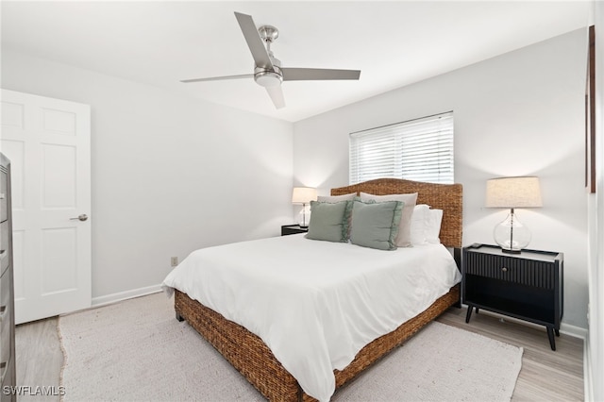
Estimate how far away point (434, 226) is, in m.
2.930
